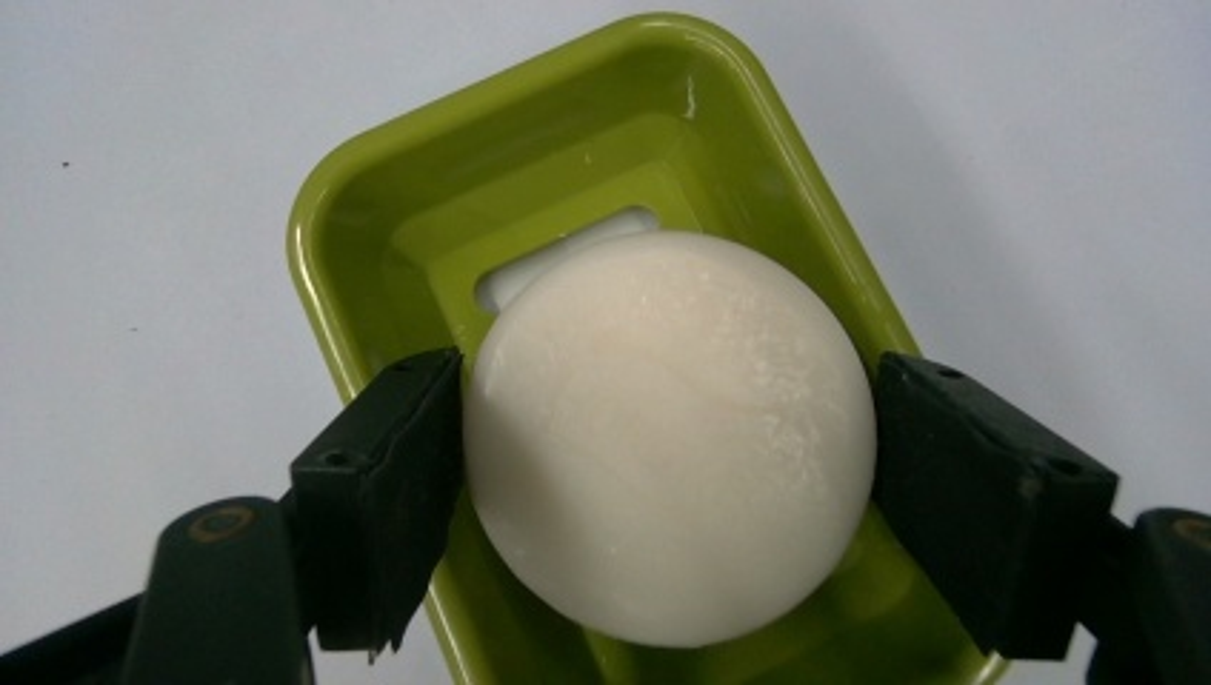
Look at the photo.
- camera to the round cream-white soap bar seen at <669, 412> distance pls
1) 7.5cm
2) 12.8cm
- 1) 7.5cm
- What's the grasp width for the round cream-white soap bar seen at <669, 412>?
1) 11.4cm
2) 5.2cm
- 2) 5.2cm
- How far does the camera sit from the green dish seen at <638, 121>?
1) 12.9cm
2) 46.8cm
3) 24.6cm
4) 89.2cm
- 1) 12.9cm
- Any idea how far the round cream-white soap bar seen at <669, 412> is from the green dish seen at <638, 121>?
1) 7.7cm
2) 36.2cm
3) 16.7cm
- 1) 7.7cm
